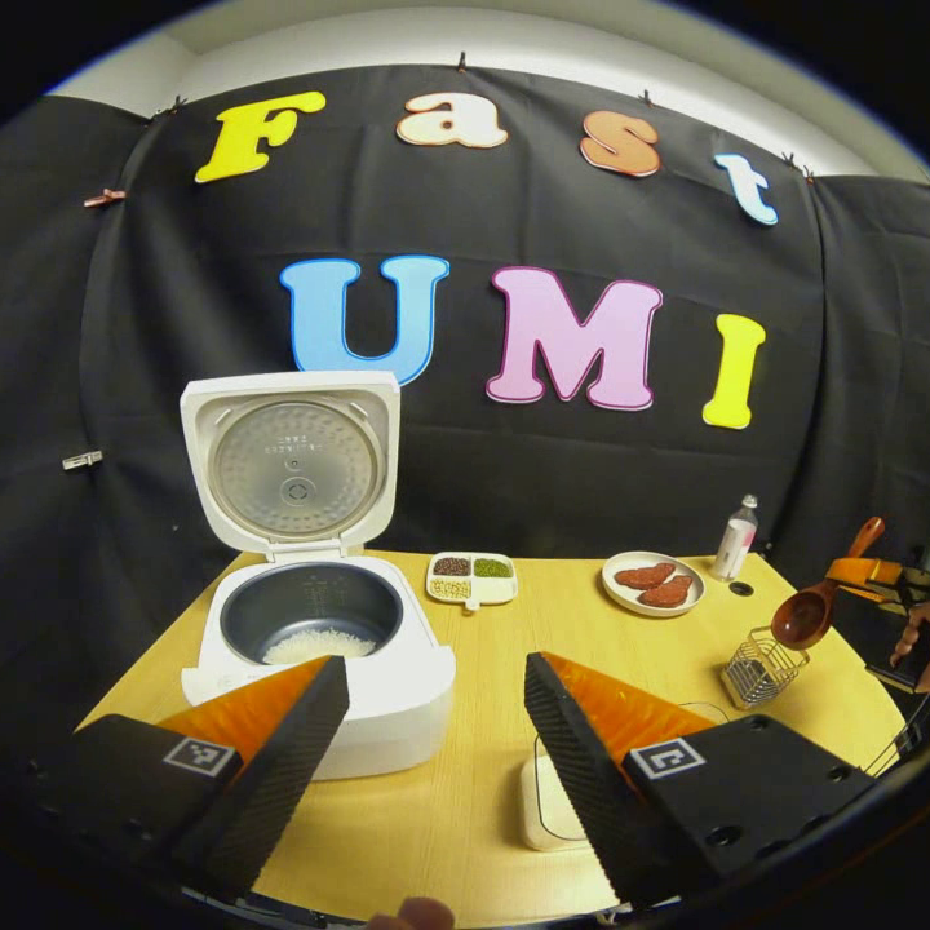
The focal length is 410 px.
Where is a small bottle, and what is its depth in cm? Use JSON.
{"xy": [738, 537], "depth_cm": 61.7}
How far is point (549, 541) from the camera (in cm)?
85.6
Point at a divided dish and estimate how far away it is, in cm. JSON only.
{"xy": [472, 578], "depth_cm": 70.3}
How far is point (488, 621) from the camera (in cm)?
59.1
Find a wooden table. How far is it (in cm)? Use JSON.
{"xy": [495, 659], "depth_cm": 50.4}
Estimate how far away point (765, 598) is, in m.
0.568
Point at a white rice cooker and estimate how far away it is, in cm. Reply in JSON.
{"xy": [388, 703], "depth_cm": 25.5}
